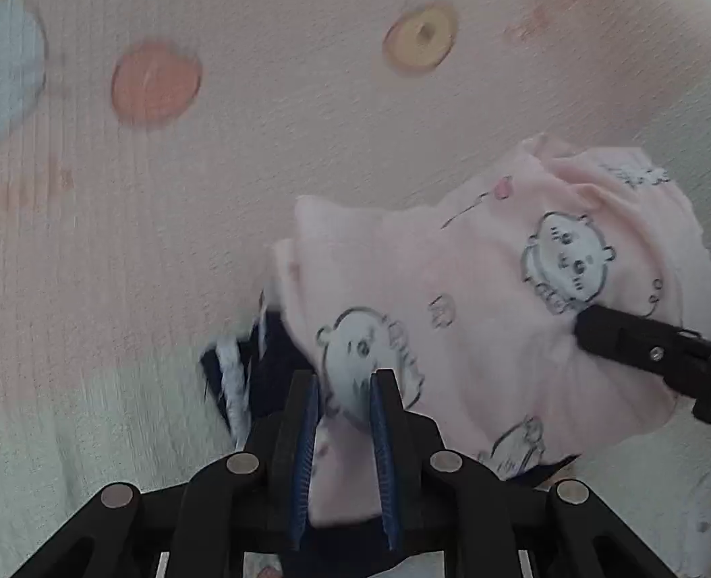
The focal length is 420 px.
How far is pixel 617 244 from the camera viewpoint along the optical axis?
0.122 m

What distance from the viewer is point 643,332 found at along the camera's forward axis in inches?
4.38

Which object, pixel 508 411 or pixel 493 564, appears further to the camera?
pixel 508 411

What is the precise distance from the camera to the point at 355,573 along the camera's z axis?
150 millimetres

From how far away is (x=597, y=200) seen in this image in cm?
12.6

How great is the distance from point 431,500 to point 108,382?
0.175 m

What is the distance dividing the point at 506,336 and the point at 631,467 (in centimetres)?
19.8

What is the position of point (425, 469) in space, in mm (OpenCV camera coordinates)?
(14, 35, 75)

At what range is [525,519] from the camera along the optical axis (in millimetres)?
65

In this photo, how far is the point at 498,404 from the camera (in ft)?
0.437

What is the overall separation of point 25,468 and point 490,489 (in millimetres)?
207

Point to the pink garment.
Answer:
[492, 314]

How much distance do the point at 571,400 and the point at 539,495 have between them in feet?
0.241

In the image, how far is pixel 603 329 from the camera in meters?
0.120

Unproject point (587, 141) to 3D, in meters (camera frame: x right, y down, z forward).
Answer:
(0.209, -0.130, 0.313)

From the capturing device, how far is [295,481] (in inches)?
2.95

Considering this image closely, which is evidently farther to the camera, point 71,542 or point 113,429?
point 113,429

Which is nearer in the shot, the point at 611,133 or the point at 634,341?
the point at 634,341
